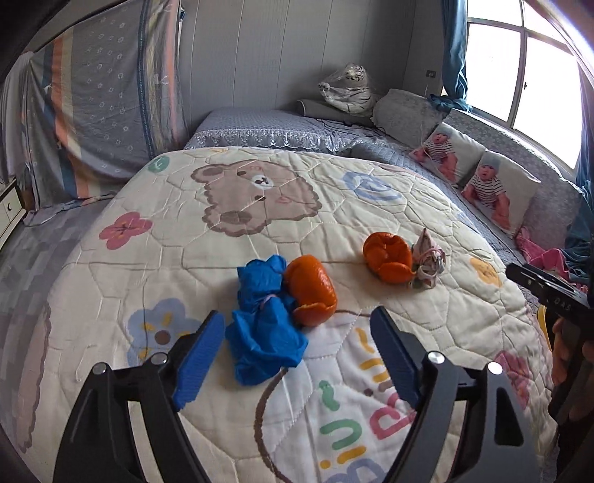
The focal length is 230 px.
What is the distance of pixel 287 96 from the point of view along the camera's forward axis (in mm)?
1771

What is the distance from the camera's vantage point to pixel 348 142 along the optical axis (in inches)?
49.71

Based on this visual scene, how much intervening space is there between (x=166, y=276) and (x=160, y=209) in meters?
0.13

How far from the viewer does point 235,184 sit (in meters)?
0.35

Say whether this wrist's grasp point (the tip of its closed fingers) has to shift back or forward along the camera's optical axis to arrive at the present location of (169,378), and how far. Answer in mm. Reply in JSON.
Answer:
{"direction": "back", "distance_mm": 69}

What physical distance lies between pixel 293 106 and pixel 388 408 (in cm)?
229.3

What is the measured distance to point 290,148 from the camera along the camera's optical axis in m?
1.19

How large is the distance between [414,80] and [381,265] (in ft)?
8.32

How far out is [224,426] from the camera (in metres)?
0.12

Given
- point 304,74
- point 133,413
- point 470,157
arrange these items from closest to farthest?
point 133,413 < point 470,157 < point 304,74

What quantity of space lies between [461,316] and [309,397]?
0.20 meters

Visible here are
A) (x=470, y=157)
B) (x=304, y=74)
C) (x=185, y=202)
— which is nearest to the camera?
(x=185, y=202)

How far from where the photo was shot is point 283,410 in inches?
5.17

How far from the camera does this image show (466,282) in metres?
0.25

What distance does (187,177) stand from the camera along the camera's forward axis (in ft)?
1.18

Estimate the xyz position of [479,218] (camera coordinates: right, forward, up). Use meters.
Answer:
(0.796, 0.754, 0.151)

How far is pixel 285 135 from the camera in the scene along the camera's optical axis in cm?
114.5

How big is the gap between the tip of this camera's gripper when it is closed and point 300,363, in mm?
60

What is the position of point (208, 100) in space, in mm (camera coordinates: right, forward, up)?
(-791, 1599, 1363)

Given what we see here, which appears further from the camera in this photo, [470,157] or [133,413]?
[470,157]

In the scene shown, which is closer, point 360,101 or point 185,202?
point 185,202

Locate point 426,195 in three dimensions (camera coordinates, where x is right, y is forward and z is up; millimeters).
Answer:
(271, 414, 119)

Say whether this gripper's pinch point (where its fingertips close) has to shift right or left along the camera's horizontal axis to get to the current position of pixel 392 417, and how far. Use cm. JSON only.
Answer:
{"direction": "right", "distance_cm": 7.3}

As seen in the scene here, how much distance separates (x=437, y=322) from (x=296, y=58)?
225.8 centimetres

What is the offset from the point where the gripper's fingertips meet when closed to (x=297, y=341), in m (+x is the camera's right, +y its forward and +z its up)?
(0.001, 0.028, -0.030)

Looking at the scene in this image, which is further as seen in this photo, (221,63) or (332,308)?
(221,63)

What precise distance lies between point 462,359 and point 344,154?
4.295 ft
